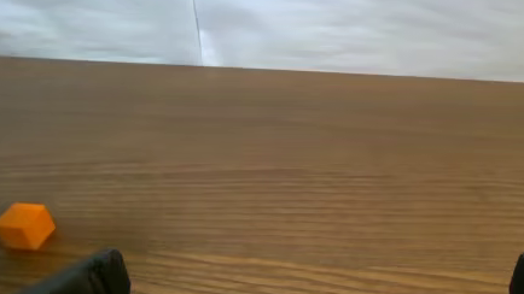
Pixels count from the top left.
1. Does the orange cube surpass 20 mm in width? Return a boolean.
true
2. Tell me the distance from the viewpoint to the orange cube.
312 mm
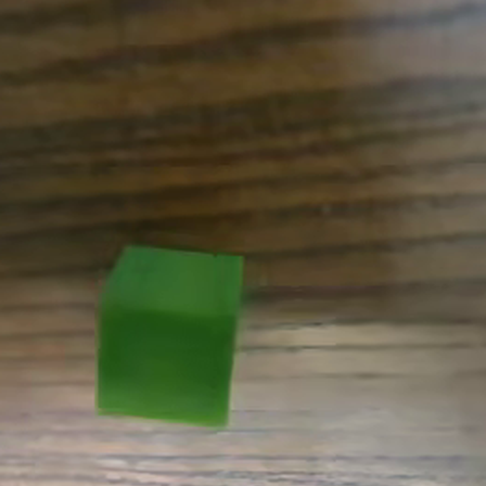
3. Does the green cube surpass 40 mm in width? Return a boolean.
false
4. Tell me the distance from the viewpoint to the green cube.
110 mm
